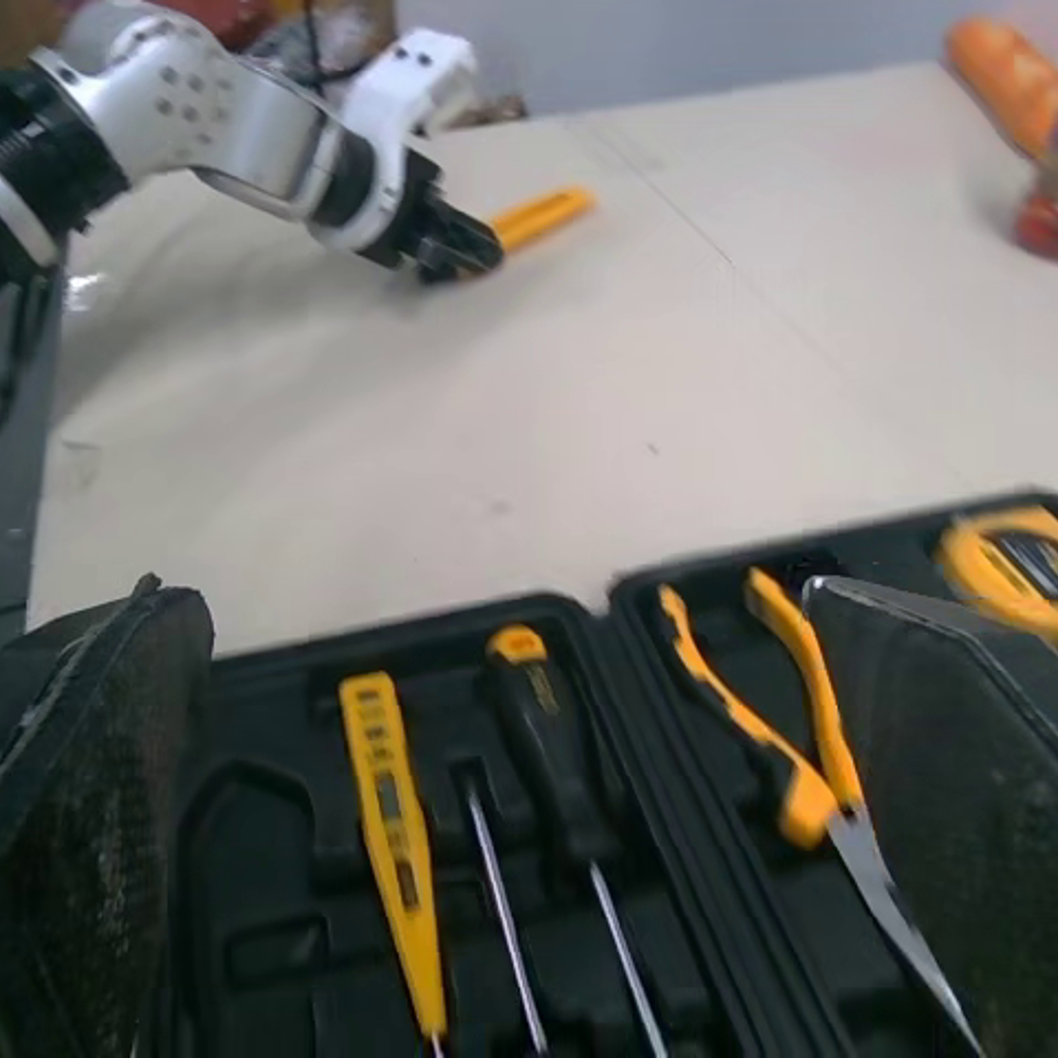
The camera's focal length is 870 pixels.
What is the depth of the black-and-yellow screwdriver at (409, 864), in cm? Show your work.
True span ≈ 1.7 cm
Opposite edges: (372, 872), (431, 860)
Span in pixels = √((431 − 372)² + (872 − 860)²) = 60 px
Depth = focal length × true span / span in pixels = 870 × 1.7 / 60 = 24.6 cm
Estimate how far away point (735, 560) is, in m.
0.310
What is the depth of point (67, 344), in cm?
48.7
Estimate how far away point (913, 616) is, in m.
0.080
